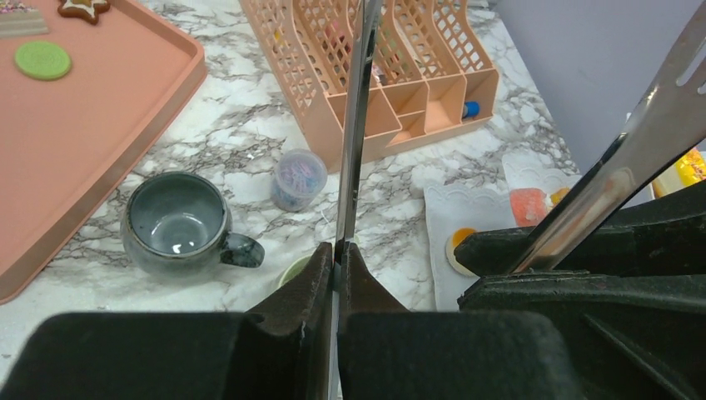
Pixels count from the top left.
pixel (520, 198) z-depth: 39.4 centimetres
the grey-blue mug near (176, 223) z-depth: 37.6 centimetres
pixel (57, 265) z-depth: 33.1 centimetres
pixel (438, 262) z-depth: 49.4 centimetres
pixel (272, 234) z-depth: 42.5 centimetres
